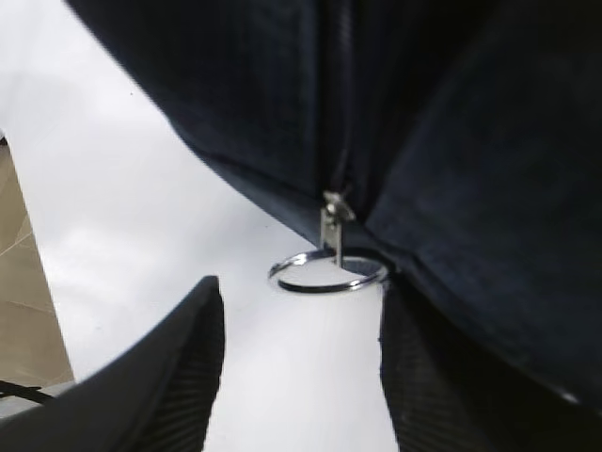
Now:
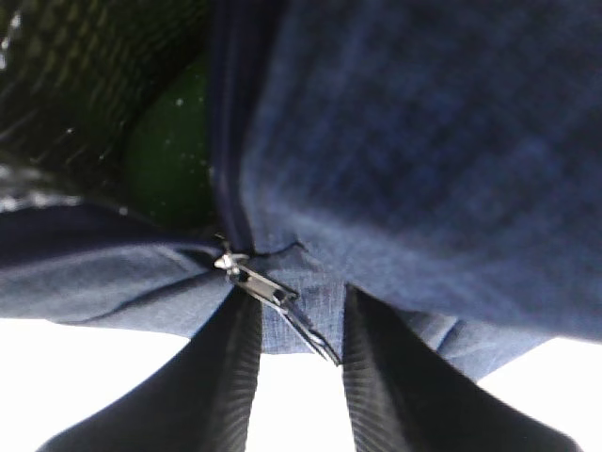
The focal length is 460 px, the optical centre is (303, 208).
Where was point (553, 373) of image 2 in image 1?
out of view
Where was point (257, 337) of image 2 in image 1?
on the gripper
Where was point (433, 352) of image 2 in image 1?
on the gripper
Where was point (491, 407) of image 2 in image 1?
on the gripper
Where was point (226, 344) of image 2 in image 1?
on the gripper
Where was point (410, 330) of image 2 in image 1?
on the gripper
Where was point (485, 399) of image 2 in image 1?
on the gripper
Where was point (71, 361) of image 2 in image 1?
[183, 251]
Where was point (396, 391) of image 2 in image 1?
on the gripper
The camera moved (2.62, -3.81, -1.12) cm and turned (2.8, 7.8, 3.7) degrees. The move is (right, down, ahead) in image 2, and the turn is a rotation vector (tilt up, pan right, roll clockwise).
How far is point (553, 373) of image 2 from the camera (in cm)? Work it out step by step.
In image 1: out of view, so can't triangulate
Depth ≈ 18.3 cm
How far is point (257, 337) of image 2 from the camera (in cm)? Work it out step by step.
In image 1: it moves with the camera, so can't triangulate
Depth ≈ 11.0 cm
